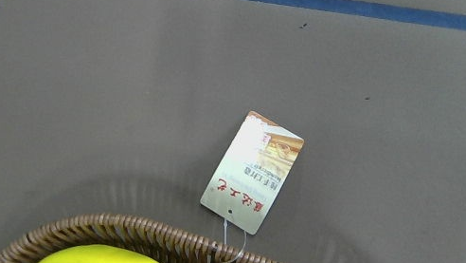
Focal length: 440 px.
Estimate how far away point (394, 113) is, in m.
0.290
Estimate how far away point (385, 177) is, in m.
0.287
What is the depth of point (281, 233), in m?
0.292
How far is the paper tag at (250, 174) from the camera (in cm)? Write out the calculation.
Real size ≈ 7.0 cm
Edges: (226, 218), (278, 126)
Apparent size = √((278 - 226)² + (218 - 126)²) = 106 px
Distance from the camera = focal length × real size / apparent size = 440 × 7.0 / 106 = 29.1 cm
